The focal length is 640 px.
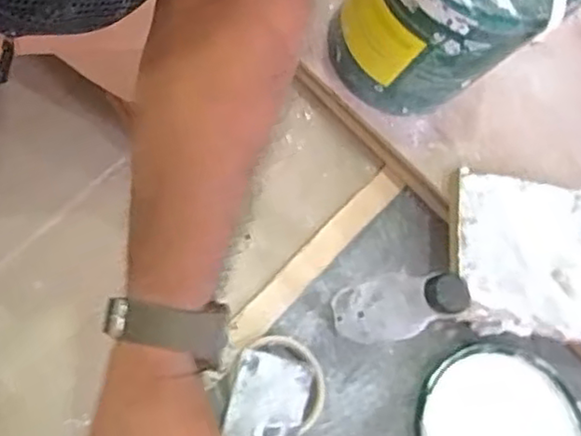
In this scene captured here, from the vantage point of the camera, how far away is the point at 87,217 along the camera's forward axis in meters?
0.653

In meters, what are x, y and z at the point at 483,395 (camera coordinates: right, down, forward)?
(0.176, 0.162, 0.714)

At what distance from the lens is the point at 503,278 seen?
68.9cm

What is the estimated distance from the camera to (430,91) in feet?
2.206

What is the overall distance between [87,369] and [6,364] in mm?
77

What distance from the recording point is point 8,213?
2.086 feet

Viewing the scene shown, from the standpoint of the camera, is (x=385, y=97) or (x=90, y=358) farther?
(x=385, y=97)

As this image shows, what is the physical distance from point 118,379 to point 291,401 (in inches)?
14.71

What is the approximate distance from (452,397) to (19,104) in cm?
53.2

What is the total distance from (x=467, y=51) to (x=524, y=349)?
0.320 meters

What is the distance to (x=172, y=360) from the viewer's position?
0.296 m

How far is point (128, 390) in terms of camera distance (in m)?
0.289

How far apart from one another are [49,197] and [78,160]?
0.049 metres

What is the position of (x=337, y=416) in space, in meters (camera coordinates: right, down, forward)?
(0.035, 0.183, 0.684)

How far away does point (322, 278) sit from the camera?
70.7cm

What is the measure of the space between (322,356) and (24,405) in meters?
0.289

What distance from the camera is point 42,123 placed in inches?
26.14

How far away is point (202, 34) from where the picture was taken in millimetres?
295

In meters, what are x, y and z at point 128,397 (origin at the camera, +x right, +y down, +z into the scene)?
(-0.073, 0.076, 0.288)
